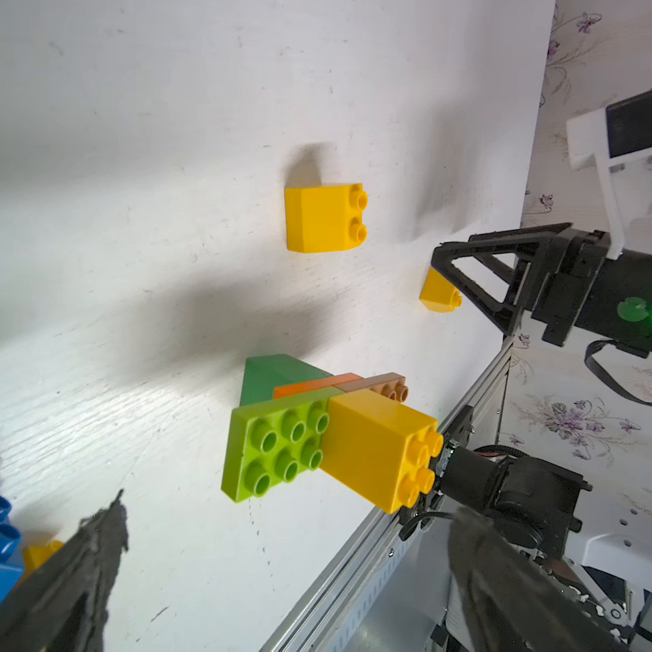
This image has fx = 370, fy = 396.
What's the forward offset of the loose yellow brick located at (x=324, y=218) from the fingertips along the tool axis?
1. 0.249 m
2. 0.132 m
2
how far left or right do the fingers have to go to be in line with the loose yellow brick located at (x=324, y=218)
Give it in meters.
0.020 m right
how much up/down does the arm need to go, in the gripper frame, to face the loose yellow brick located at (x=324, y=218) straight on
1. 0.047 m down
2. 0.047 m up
2
